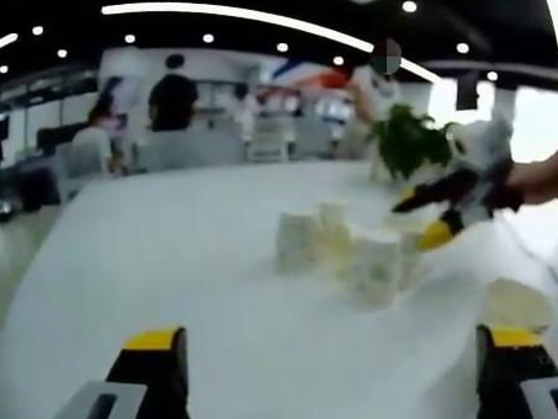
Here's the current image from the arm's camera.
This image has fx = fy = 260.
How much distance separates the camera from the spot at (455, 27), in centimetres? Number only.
251

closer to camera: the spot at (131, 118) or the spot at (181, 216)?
spot at (181, 216)

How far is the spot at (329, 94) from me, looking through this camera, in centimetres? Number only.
544

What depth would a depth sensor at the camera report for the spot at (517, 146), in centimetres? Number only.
315

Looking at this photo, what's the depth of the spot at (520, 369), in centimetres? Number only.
5

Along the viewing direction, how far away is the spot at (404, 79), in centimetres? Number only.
527

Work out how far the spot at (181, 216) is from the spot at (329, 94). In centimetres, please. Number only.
569

